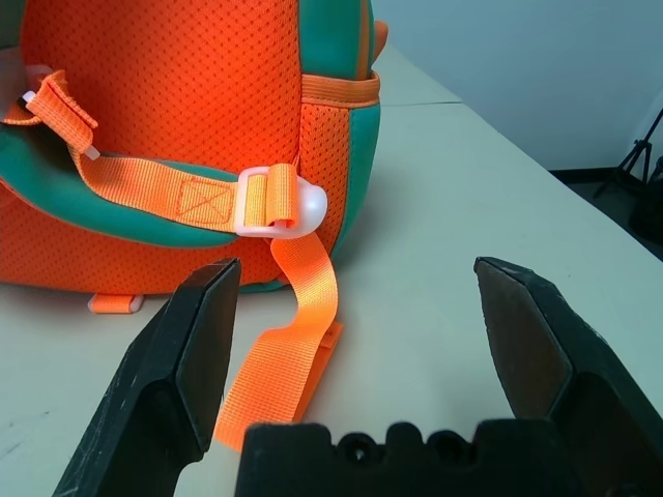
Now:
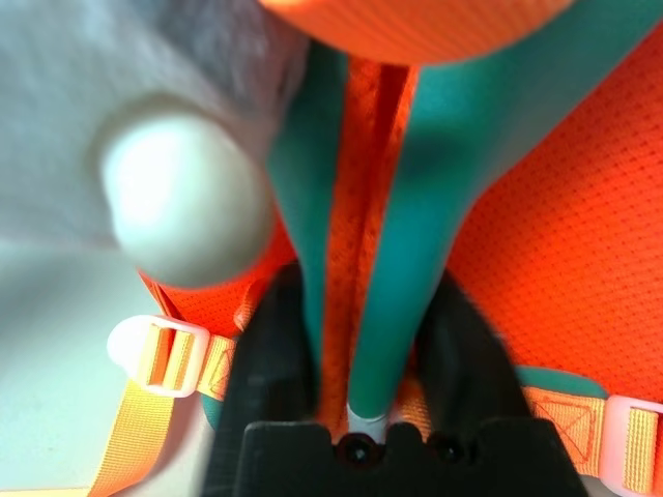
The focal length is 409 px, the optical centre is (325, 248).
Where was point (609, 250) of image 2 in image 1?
[169, 34]
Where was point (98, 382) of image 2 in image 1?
out of view
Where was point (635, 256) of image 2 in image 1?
[184, 37]
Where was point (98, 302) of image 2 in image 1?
out of view
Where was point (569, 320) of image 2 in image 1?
[165, 98]
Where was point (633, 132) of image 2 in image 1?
out of view
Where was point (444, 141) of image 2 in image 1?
out of view
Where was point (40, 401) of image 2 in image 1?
out of view
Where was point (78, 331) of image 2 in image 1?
out of view
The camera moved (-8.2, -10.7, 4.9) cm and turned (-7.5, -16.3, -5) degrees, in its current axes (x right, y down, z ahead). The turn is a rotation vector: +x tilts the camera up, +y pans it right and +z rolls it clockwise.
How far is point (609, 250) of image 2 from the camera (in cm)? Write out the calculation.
In image 1: (169, 34)
Lens distortion: small
Without the rotation = (169, 34) rotated by (7.5, 16.3, 5) degrees = (307, -32)
Parallax in x = 307 - 609 = -302 px
Pixels from centre = 307 - 325 = -18 px
Depth = (focal length × move right - pixels from centre × move ahead) / parallax = (409 × (-8.2) - (-18) × 4.9) / (-302) = (-3353.8 - (-88.2)) / (-302) = -3265.6 / (-302) = 10.8 cm
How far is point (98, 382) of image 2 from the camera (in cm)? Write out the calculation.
In image 1: out of view, so can't triangulate
Depth ≈ 23.9 cm
